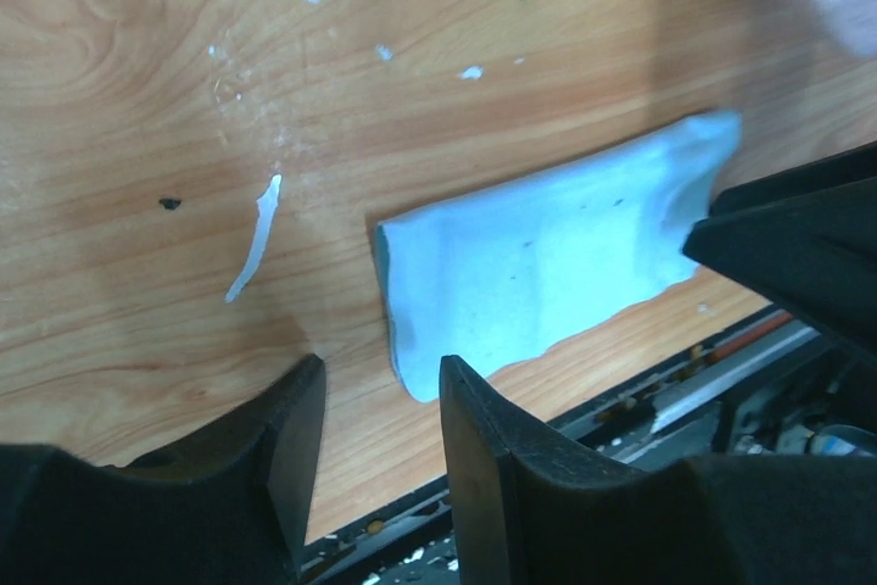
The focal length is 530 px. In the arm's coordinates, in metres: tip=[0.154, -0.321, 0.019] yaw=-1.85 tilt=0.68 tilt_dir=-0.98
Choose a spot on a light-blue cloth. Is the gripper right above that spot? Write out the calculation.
Light-blue cloth: at (552, 268)
Going straight down, the gripper lands at: (364, 347)
Gap right in the picture ≈ 0.069 m
Gap up in the picture ≈ 0.018 m
Picture right, in the arm's axes = (cos(yaw), sin(yaw)) = (cos(-1.85), sin(-1.85)) = (-0.276, -0.961)
Picture up, in the arm's axes = (-sin(yaw), cos(yaw)) = (0.961, -0.276)
Move = gap right × picture right + gap up × picture up = 0.069 × (-0.276, -0.961) + 0.018 × (0.961, -0.276) = (-0.002, -0.071) m
Goal = tip + move = (0.154, -0.321) + (-0.002, -0.071) = (0.152, -0.392) m
Distance to move = √((-0.002)² + (-0.071)²) = 0.071 m
Lined up (within 0.02 m)? 0.071 ≥ 0.02, so no
